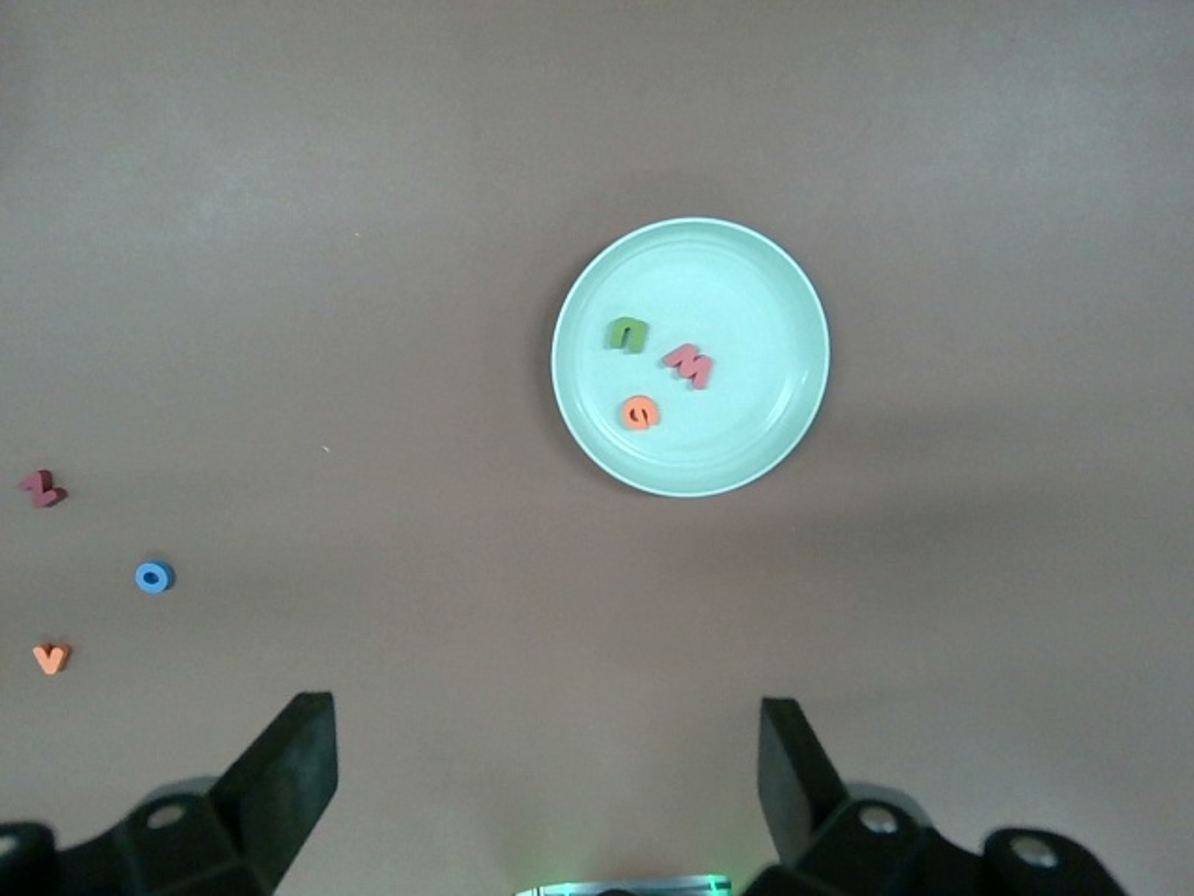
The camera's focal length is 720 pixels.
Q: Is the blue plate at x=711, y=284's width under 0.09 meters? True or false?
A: False
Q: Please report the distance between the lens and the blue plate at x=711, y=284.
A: The depth is 518 millimeters.
